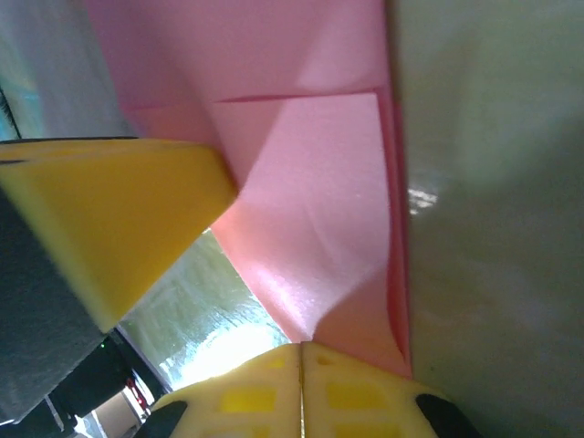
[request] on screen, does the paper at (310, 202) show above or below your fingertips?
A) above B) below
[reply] A) above
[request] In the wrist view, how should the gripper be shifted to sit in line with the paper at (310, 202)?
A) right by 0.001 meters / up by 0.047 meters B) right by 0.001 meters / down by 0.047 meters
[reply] A) right by 0.001 meters / up by 0.047 meters
